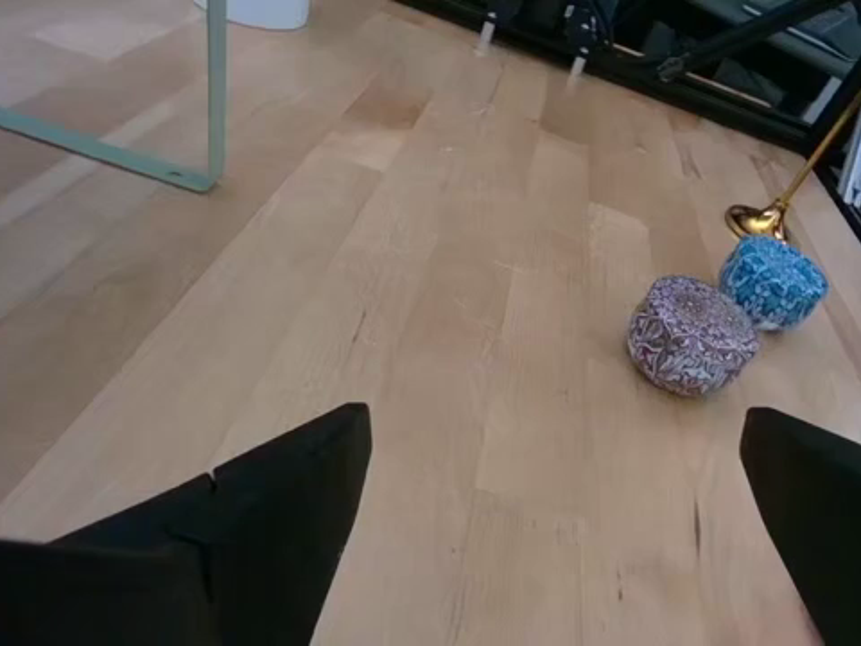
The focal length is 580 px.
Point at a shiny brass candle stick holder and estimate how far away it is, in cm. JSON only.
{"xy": [752, 221], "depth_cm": 49.1}
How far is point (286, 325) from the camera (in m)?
0.260
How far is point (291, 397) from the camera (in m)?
0.234
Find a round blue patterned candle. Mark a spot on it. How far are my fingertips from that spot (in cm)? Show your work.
Where the fingertips would meet: pixel (554, 430), depth: about 11.0 cm
Round blue patterned candle: pixel (772, 279), depth: about 36.7 cm
Ahead = object depth - fingertip depth = 36.7 - 11.0 = 25.7 cm
Right of the fingertips: about 16.2 cm
Down from the fingertips: about -5.1 cm
Distance = sqrt(ahead^2 + right^2 + down^2) = sqrt(25.7^2 + 16.2^2 + (-5.1)^2) = 30.8 cm
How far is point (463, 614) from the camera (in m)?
0.194
